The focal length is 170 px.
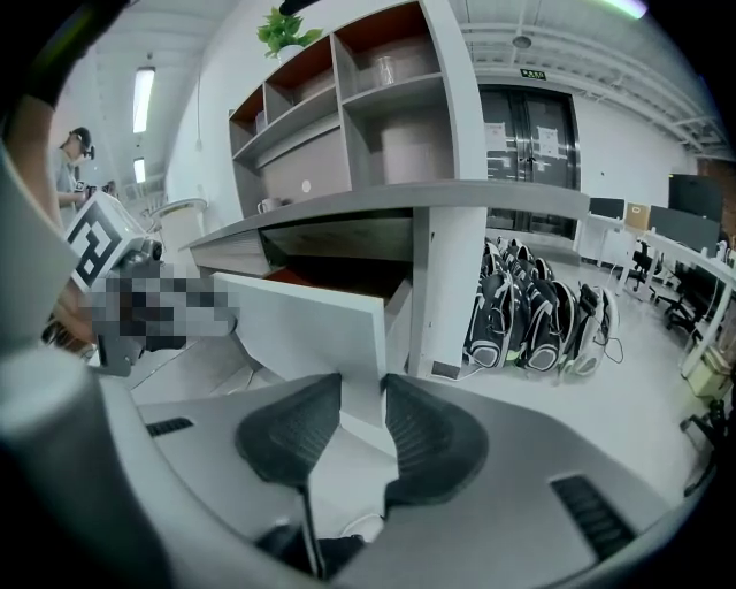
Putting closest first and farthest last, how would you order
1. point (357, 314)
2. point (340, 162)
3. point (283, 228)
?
point (357, 314), point (283, 228), point (340, 162)

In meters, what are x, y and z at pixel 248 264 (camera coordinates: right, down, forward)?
(-0.203, -0.046, 0.260)

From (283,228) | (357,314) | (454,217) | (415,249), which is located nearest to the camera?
(357,314)

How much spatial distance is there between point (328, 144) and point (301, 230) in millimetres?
542

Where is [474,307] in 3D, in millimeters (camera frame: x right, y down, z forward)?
(436, 68, 648)

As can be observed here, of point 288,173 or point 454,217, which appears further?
point 288,173

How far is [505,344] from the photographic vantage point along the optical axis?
59.9cm

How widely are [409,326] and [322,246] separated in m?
0.12

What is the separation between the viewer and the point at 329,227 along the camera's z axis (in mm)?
158

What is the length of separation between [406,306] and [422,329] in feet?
0.12

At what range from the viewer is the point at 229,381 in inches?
28.64

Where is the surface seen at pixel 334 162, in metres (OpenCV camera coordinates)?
(-0.118, -0.443, 0.513)

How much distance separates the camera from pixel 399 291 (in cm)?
13.8

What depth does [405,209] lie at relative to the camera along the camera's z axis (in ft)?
0.39

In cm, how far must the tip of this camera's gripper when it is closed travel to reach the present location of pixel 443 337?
59.4

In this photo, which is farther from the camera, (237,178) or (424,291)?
(237,178)

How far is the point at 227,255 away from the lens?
11.63 inches

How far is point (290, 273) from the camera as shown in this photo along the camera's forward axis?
0.756 feet

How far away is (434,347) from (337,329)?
65.2 centimetres

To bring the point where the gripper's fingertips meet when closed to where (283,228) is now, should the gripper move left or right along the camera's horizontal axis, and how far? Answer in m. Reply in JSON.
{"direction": "left", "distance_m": 0.092}

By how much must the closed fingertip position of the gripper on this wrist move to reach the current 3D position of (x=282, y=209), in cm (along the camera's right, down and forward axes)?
(-5.4, -11.0, 0.2)

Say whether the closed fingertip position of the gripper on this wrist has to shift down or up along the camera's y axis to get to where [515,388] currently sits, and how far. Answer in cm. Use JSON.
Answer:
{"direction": "down", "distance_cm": 38.2}

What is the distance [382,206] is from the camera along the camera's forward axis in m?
0.08

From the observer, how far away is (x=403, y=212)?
0.390 feet

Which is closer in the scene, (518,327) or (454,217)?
(454,217)

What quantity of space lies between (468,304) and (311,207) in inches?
21.80

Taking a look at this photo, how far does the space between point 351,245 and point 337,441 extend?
62.9 centimetres
